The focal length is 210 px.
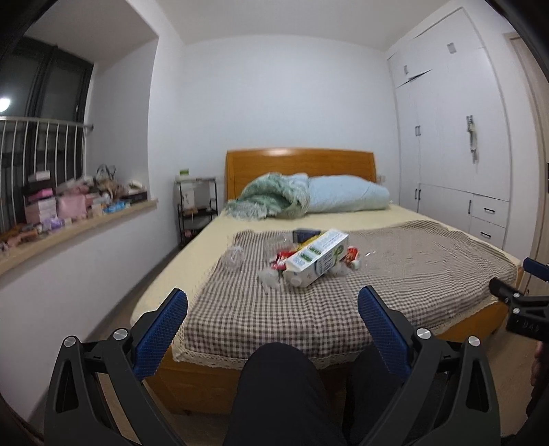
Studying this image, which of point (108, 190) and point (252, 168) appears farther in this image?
point (252, 168)

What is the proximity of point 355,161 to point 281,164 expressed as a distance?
861 millimetres

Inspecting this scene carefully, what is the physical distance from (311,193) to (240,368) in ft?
4.742

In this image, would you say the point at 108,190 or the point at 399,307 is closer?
the point at 399,307

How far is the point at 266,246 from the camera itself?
0.882 meters

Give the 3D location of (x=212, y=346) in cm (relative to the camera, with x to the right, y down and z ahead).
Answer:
(-13.0, 24.4, 38.8)

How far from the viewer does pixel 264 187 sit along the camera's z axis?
1443 millimetres

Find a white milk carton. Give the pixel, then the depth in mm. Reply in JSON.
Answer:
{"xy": [316, 259], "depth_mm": 552}

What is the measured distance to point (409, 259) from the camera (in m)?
0.695

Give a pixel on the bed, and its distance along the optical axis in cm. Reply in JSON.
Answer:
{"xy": [213, 240], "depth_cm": 101.3}

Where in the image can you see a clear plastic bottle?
(234, 258)

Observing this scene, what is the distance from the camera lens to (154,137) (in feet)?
4.870

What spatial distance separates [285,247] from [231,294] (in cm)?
38.8

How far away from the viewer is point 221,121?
2.038 m

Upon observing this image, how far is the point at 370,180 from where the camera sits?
2.240 metres

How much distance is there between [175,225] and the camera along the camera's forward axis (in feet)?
6.529

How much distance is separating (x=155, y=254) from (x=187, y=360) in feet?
4.706

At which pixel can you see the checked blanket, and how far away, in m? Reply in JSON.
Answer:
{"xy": [395, 274], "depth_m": 0.586}

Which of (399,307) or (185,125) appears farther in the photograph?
(185,125)

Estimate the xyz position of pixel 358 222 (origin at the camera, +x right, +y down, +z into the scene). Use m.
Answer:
(0.558, -0.060, 1.307)

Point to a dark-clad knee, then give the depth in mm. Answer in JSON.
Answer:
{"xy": [278, 384], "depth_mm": 251}

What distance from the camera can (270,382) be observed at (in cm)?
25.6
